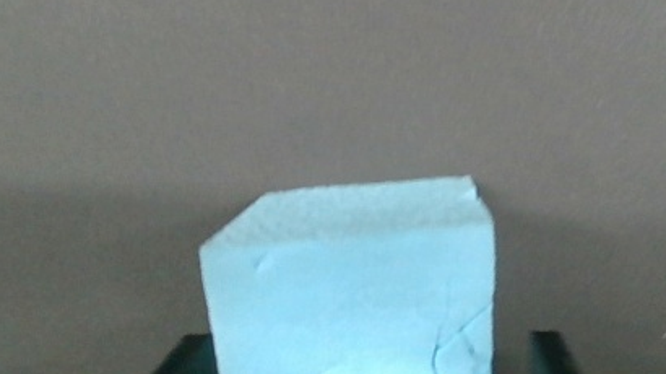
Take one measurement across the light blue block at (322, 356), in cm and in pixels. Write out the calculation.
True size ≈ 5.8 cm
Edges: (218, 362), (490, 348)
Size in the image = √((490 - 218)² + (362 - 348)²) = 272 px
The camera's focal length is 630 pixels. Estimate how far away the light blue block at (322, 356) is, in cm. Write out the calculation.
Distance = focal length × true size / size in the image = 630 × 5.8 / 272 = 13.4 cm
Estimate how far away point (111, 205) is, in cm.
18.1
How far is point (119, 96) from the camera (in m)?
0.178
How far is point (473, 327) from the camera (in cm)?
13.3
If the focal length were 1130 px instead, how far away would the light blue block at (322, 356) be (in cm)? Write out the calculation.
Distance = focal length × true size / size in the image = 1130 × 5.8 / 272 = 24.1 cm
